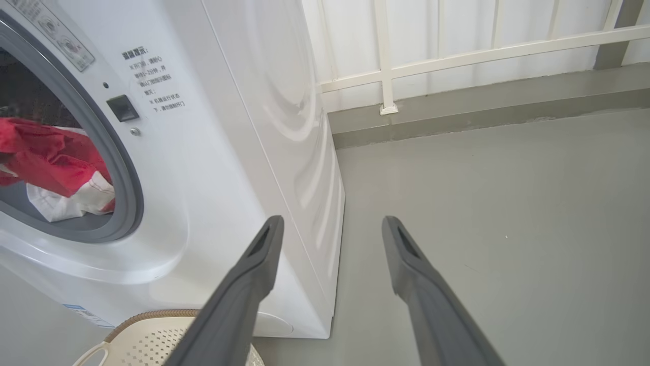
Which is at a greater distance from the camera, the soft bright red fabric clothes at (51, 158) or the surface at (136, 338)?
The surface at (136, 338).
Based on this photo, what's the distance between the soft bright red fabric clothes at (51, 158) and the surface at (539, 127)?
46.7 inches.
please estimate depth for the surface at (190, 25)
6.7 inches.
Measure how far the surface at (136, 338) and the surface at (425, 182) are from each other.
30.4 inches.
